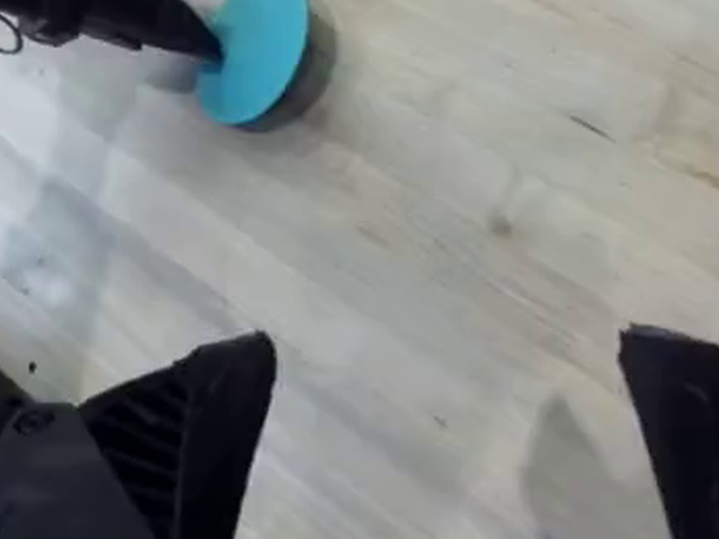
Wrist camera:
Q1. Find the distance between the spot at [571, 381] and the camera. Use centimeters.
A1. 44.9 centimeters

Q2. How far away does the spot at [470, 52] sit from the point where this was shot (centimeters)?
A2. 51.4 centimeters

Q3. Please tell me the depth of the spot at [441, 397] as seen from the camera. Use centimeters.
A3. 48.0 centimeters

